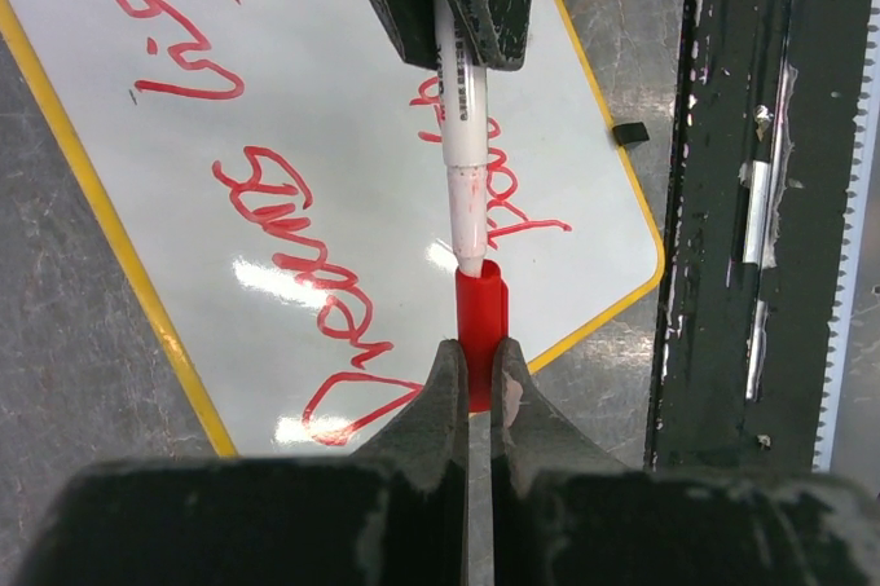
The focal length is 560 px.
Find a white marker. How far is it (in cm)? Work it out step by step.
Pixel: (463, 133)
Endpoints: (459, 30), (475, 276)
Apparent span = sqrt((475 - 459)^2 + (276 - 30)^2) = 247 px
Actual span ≈ 5.3 cm
Depth = focal length * actual span / apparent span = 560 * 5.3 / 247 = 12.0 cm
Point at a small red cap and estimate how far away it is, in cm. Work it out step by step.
Pixel: (479, 291)
Endpoints: (458, 337), (507, 334)
Apparent span = sqrt((507 - 458)^2 + (337 - 334)^2) = 49 px
Actual span ≈ 1.2 cm
Depth = focal length * actual span / apparent span = 560 * 1.2 / 49 = 13.7 cm
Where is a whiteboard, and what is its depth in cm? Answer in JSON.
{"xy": [240, 110], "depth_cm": 22.6}
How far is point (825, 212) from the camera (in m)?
0.381
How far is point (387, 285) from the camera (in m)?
0.250
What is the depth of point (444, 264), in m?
0.269
